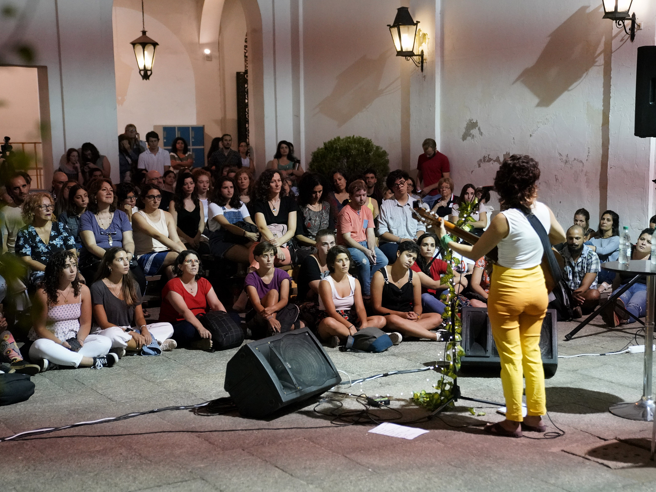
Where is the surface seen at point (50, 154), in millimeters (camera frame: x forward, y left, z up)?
(10047, 3758, 1242)

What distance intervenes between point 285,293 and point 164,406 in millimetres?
2072

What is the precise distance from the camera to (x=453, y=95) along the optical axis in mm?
10450

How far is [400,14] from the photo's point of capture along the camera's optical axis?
10.4 metres

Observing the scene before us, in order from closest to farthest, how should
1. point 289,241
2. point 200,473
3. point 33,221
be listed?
1. point 200,473
2. point 33,221
3. point 289,241

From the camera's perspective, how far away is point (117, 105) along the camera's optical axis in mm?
15739

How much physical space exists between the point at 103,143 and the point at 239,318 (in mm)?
4888

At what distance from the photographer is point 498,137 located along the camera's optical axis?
996 cm

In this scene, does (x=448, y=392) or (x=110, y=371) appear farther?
(x=110, y=371)

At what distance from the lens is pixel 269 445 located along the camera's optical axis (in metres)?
4.01

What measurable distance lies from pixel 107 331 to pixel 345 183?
12.4 feet

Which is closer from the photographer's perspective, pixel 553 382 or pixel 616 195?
pixel 553 382

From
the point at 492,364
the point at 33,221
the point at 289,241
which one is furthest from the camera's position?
the point at 289,241

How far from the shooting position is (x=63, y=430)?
4.28m

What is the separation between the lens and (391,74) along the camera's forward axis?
11244 mm

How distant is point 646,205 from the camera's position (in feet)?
27.5

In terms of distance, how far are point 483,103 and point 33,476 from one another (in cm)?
797

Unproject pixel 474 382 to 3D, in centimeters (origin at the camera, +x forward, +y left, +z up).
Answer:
(513, -102, -95)

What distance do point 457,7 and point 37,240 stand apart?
21.8 ft

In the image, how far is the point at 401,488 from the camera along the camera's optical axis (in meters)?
3.43

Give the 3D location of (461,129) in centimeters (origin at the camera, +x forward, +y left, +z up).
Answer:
(1041, -188, 164)

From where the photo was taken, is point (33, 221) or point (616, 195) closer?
point (33, 221)

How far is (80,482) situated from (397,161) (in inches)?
336
